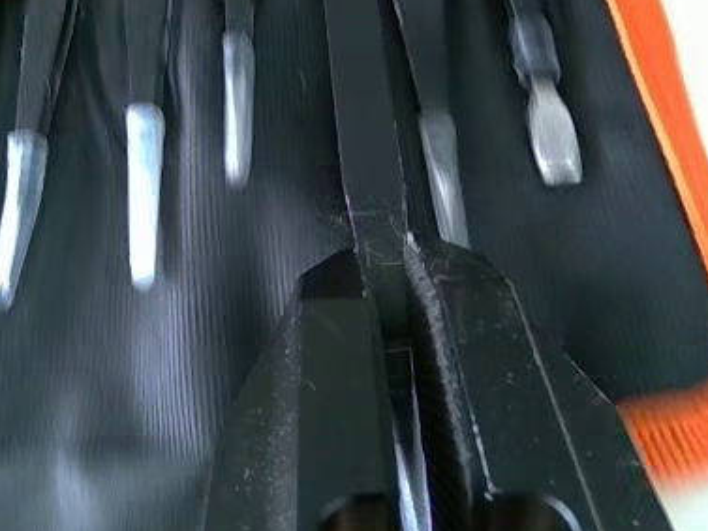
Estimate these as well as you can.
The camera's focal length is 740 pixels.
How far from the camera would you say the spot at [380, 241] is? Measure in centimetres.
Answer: about 10.3 centimetres
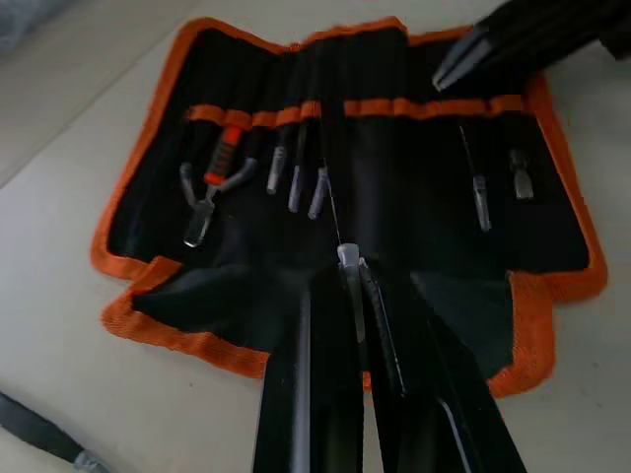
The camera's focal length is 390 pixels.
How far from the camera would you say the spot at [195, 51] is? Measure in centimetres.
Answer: about 23.0 centimetres
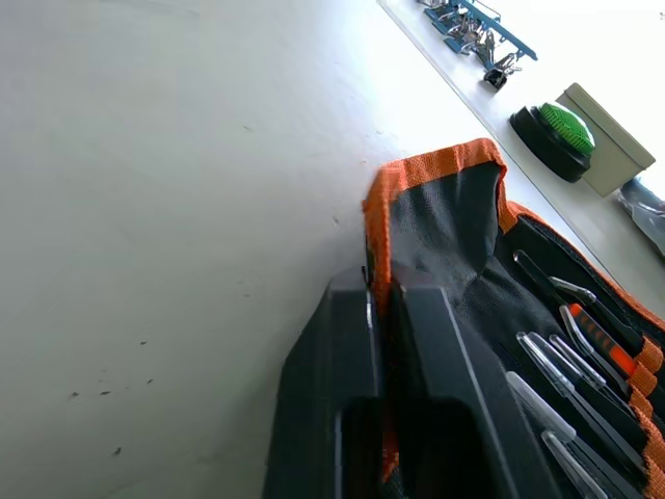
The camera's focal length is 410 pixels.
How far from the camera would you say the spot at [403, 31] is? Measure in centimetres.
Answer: about 36.3 centimetres
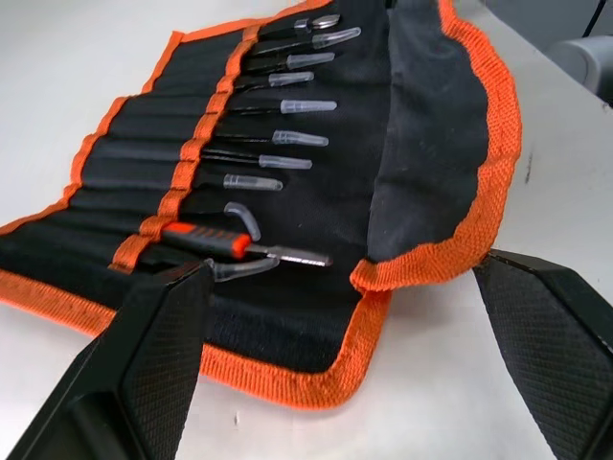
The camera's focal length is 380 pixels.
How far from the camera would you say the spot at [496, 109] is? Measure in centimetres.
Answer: about 11.6 centimetres
